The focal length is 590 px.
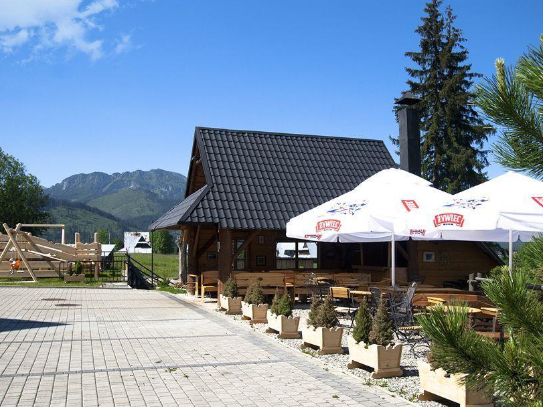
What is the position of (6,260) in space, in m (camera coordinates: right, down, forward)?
(-12.66, 2.74, 28.69)

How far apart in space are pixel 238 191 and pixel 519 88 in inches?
639

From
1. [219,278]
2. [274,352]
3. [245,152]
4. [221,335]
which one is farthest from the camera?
[245,152]

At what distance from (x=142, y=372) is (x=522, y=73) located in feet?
22.2

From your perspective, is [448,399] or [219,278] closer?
[448,399]

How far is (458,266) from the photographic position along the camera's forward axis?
19.2 metres

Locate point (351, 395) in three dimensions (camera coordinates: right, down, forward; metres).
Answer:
(0.91, 2.18, 6.69)

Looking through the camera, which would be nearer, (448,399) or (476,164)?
(448,399)

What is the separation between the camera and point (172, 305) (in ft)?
55.9

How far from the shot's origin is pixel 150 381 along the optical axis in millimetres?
7382

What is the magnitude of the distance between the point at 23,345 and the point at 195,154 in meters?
12.3

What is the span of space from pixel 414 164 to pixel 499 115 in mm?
16987

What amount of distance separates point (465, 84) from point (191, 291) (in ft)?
75.9

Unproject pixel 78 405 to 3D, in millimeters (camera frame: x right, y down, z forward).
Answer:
(-2029, 2126, 6301)

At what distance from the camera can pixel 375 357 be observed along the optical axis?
25.1 feet

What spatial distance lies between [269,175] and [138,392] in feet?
44.3

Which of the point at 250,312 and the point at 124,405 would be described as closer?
the point at 124,405

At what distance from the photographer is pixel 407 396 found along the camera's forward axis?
21.9 feet

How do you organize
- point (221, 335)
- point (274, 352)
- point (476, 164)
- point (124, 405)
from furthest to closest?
point (476, 164) → point (221, 335) → point (274, 352) → point (124, 405)

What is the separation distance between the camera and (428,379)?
255 inches

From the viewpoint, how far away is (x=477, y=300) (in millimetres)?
9757

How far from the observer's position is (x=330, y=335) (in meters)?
9.27

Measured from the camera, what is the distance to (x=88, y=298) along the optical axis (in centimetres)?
1945
